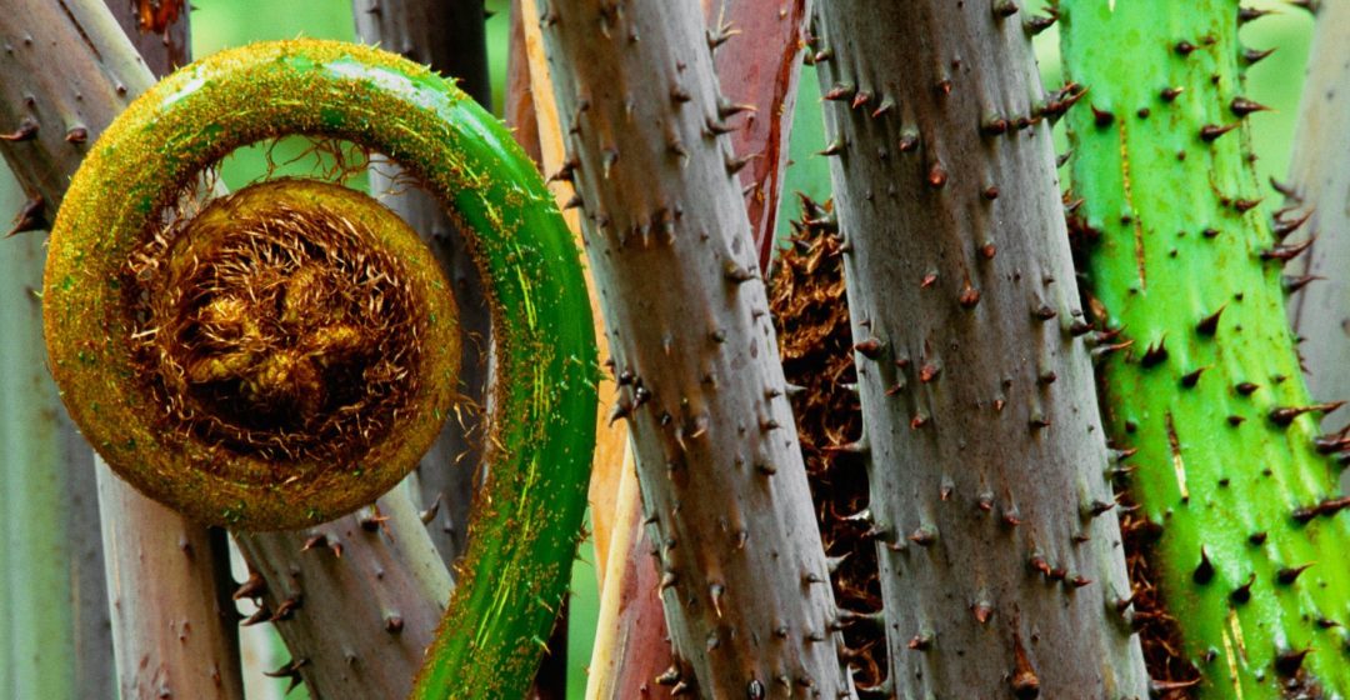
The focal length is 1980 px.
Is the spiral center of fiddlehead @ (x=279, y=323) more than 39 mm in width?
yep
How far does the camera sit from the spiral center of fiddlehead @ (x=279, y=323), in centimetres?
45.4
